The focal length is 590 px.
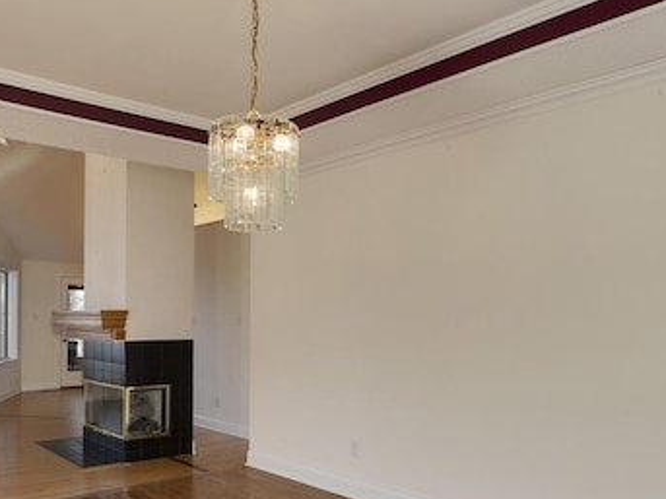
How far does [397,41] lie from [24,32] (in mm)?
1979

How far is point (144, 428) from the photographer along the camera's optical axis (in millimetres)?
5466

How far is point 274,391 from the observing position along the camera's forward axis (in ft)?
16.8

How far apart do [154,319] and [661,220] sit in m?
4.26

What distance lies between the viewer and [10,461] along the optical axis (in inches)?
197

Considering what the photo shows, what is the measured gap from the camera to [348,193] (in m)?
4.76

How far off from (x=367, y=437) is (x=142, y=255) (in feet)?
9.44

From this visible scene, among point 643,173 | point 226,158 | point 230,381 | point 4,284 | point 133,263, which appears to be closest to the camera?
point 226,158

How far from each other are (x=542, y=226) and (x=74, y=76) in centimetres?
293

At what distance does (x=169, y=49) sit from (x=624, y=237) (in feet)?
8.66

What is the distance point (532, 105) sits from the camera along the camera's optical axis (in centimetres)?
378

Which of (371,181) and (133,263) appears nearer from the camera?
(371,181)

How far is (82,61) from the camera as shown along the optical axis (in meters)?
3.33

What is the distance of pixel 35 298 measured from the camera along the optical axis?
1005 cm

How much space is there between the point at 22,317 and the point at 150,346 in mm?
5596

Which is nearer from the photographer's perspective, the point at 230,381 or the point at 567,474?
the point at 567,474

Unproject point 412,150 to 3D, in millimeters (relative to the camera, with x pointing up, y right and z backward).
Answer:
(677, 523, -4365)

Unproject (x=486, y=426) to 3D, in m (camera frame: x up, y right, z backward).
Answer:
(-1.11, 0.93, -3.77)

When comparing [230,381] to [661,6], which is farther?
[230,381]

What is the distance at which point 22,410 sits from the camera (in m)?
7.72

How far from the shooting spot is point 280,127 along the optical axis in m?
2.68

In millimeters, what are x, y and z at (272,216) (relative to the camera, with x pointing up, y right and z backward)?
(147, -289, -2726)

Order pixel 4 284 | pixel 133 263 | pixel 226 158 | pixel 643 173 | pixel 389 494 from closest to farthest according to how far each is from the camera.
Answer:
pixel 226 158, pixel 643 173, pixel 389 494, pixel 133 263, pixel 4 284
